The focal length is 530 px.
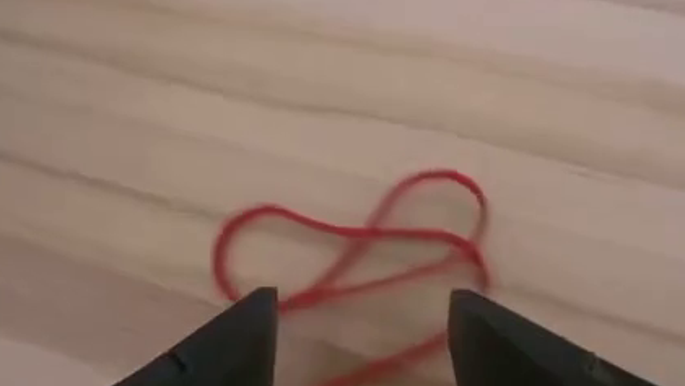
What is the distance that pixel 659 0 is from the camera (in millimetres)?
150

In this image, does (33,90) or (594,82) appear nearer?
(594,82)

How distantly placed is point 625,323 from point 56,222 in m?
0.157

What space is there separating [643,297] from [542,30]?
76mm

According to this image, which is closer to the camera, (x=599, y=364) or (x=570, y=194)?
(x=599, y=364)

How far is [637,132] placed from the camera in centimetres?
13.9

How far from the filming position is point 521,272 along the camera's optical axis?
5.19 inches

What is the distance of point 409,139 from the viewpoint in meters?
0.147

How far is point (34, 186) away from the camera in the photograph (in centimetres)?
15.9

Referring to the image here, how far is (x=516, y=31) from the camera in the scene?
0.153 meters

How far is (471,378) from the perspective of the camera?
92mm

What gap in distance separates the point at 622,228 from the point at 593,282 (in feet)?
0.051

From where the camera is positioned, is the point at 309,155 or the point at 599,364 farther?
the point at 309,155

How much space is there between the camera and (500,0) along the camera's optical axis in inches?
6.16

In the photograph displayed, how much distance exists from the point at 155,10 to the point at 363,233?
10.2 centimetres

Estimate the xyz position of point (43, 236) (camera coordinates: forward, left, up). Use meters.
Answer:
(0.153, 0.090, -0.013)

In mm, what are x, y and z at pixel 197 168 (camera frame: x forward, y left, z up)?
(153, 42, 7)
